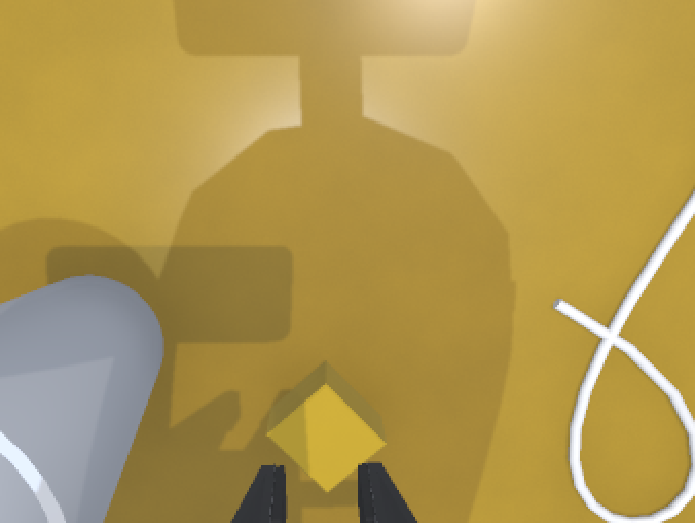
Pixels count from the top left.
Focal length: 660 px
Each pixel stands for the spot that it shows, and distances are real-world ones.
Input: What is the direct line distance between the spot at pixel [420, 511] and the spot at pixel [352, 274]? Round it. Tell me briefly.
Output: Just about 4 inches.
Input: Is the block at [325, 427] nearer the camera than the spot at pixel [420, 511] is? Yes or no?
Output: Yes
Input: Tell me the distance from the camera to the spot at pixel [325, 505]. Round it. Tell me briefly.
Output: 10 inches, roughly.
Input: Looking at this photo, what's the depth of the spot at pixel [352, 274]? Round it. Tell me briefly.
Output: Close to 9 inches.
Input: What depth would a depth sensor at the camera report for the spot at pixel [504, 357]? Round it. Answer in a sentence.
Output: Its depth is about 9 inches.
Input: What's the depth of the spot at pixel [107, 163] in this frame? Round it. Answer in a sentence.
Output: I'd say 8 inches.
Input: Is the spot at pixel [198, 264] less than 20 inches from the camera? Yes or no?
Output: Yes
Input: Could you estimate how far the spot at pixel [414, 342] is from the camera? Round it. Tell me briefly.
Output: Roughly 9 inches.
